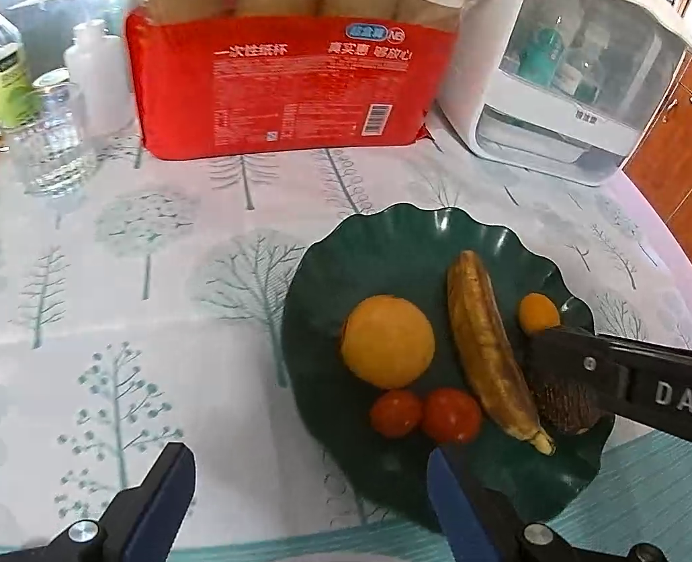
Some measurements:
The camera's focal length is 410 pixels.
Q: Of the red pack at column 282, row 85 and the tablecloth at column 39, row 307, which has the smaller depth?
[A] the tablecloth
[B] the red pack
A: [A] the tablecloth
Q: Which is the more distant of the small orange fruit at column 539, row 313 and the white machine at column 564, row 65?
[A] the small orange fruit
[B] the white machine
A: [B] the white machine
Q: camera to the green plate at column 396, row 226 distance pls
[A] 202 millimetres
[B] 130 millimetres
[C] 84 millimetres
[D] 311 millimetres
A: [D] 311 millimetres
Q: How far is point column 108, row 160 from where the picture was taken?
[A] 344 millimetres
[B] 681 millimetres
A: [A] 344 millimetres
Q: I want the one farther from the camera, point column 189, row 423 or point column 271, row 359.
[A] point column 189, row 423
[B] point column 271, row 359
A: [B] point column 271, row 359
Q: I'd like the distance from the camera to point column 263, row 50.
[A] 404 millimetres
[B] 133 millimetres
[C] 279 millimetres
[D] 193 millimetres
A: [C] 279 millimetres
